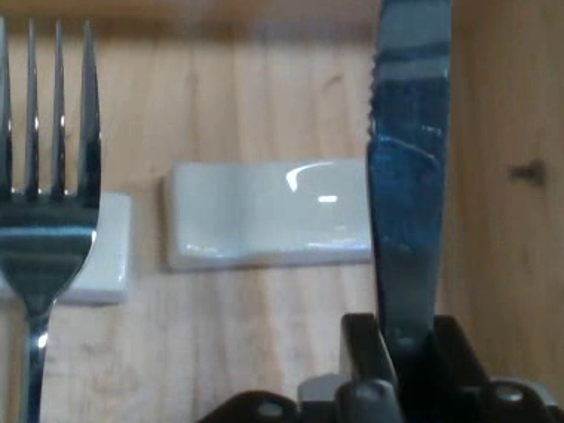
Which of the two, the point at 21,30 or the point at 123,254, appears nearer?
the point at 123,254

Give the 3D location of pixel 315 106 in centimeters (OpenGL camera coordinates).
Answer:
(1.2, 3.8, -32.3)

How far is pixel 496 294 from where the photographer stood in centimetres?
30.7

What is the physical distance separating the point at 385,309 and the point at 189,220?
4.95 inches

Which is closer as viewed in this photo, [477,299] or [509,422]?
[509,422]

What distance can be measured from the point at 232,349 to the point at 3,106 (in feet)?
0.353

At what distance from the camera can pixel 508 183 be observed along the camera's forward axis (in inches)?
11.78

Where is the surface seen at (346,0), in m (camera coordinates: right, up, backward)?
(0.022, 0.074, -0.317)

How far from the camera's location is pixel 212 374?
29.2 cm

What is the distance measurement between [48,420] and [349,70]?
0.160 metres

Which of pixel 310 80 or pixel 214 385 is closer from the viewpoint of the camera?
pixel 214 385

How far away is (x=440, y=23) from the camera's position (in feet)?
0.571

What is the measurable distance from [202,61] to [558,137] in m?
0.126

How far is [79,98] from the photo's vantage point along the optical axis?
1.016ft

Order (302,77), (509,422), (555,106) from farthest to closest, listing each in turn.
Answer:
(302,77), (555,106), (509,422)

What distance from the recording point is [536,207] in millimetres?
280

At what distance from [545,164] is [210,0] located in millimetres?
125

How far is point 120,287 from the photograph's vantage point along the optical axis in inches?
11.07

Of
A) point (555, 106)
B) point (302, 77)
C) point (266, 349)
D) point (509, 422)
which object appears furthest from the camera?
point (302, 77)

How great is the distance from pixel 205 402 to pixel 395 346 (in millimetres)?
128

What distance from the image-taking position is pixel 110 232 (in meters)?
0.285

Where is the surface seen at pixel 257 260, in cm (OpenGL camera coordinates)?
(-0.8, -1.6, -29.7)

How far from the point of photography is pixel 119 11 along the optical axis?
0.315 metres
